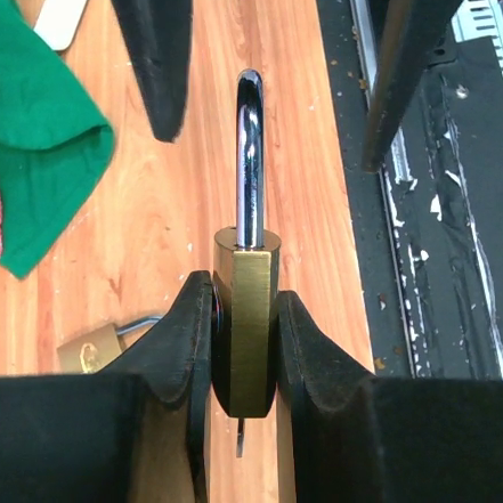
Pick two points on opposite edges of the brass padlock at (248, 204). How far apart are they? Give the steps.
Physical size ≈ 8.2 cm
Edges: (242, 419), (252, 71)
Size in pixels = √((252 − 242)² + (419 − 71)²) = 348 px
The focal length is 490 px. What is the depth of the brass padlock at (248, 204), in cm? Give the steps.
Distance = focal length × physical size / size in pixels = 490 × 8.2 / 348 = 11.5 cm
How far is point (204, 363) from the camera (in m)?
0.089
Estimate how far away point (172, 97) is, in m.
0.125
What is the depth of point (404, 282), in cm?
39.6
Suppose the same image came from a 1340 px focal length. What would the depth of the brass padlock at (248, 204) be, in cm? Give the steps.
Distance = focal length × physical size / size in pixels = 1340 × 8.2 / 348 = 31.6 cm
